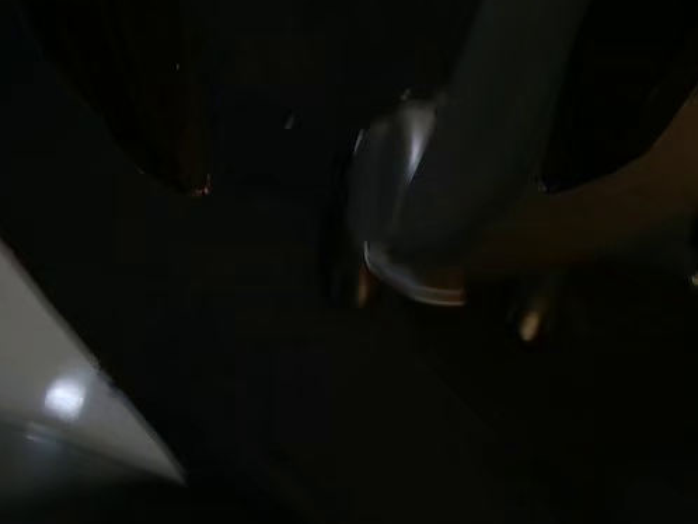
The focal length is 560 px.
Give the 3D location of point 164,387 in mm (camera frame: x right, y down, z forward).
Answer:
(-192, 131, 578)

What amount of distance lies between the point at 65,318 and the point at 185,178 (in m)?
0.56

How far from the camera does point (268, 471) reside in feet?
1.89

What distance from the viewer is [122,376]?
0.58 meters

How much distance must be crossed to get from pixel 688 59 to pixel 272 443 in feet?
1.86

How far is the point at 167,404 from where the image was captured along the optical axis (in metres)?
0.58

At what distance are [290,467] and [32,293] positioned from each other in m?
0.33

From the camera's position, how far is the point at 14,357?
573 millimetres

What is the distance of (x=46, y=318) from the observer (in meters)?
0.58

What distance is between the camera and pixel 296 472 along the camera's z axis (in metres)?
0.58

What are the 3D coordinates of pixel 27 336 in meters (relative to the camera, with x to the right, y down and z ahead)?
(-0.339, 0.079, 0.575)

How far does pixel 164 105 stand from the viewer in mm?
83

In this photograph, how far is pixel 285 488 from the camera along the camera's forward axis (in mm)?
576

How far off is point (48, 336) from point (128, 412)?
4.59 inches

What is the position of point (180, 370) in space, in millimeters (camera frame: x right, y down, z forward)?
(-177, 114, 582)

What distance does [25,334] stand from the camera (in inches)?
22.66
